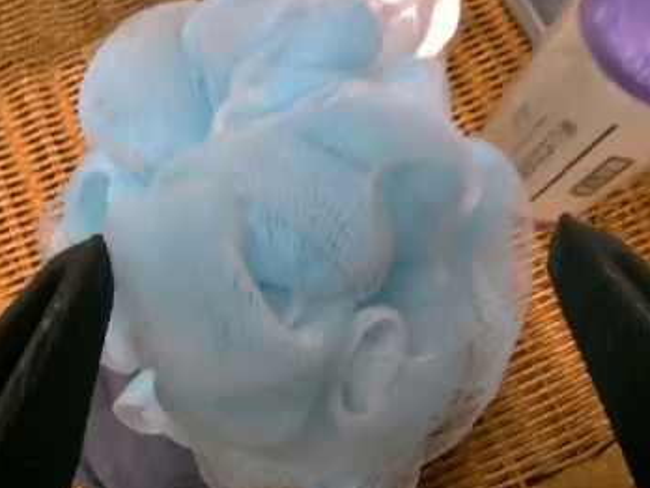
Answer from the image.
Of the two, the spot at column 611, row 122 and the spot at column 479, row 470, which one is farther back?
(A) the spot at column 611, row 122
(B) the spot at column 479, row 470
B
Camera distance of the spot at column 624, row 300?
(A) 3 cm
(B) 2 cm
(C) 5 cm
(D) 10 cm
D
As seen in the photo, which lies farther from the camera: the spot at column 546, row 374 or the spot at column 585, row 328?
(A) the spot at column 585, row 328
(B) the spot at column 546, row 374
B
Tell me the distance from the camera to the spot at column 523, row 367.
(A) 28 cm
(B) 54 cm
A
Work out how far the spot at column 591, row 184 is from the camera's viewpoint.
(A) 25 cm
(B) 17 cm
A
